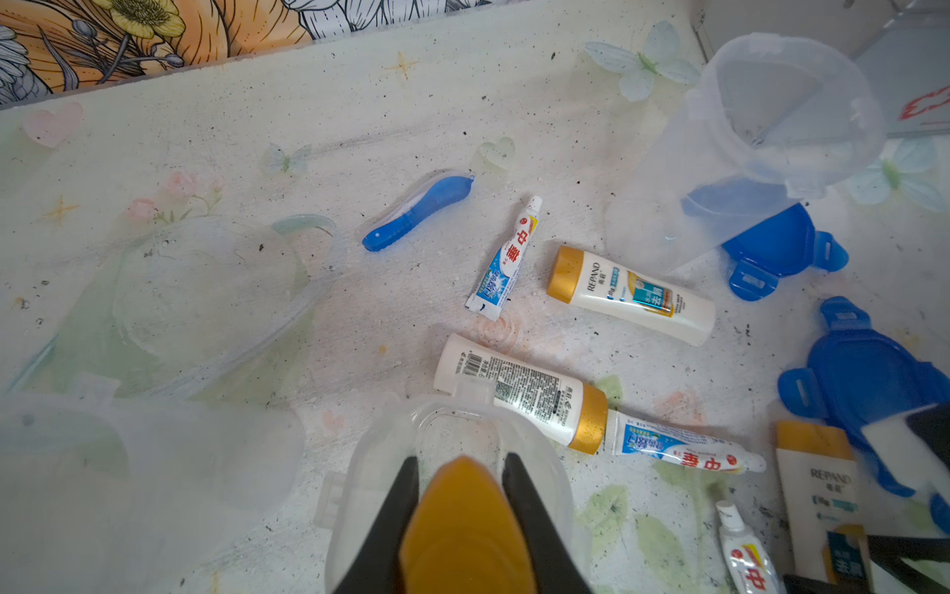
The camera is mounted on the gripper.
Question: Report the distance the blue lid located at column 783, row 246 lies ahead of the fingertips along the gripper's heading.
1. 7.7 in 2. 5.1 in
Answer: 1

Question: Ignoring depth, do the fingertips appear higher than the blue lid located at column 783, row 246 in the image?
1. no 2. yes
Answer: 1

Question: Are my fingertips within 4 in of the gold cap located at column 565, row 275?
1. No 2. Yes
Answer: 1

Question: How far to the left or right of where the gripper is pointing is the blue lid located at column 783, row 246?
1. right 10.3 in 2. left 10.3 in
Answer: 1

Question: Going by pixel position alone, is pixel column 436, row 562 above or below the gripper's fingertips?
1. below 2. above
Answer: 1

